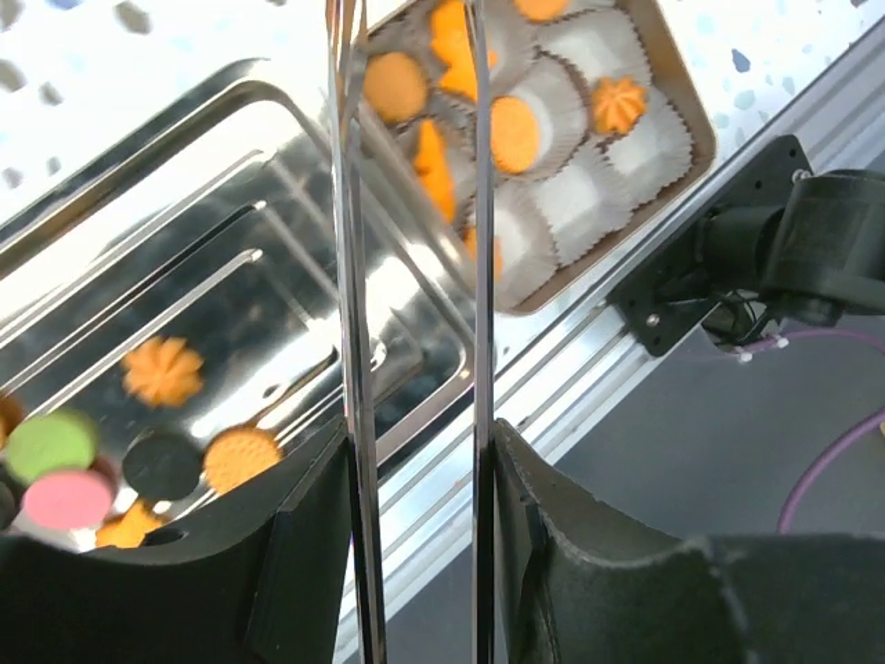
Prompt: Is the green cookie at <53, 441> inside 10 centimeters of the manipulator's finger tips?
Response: No

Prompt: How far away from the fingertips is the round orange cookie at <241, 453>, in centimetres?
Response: 23.8 centimeters

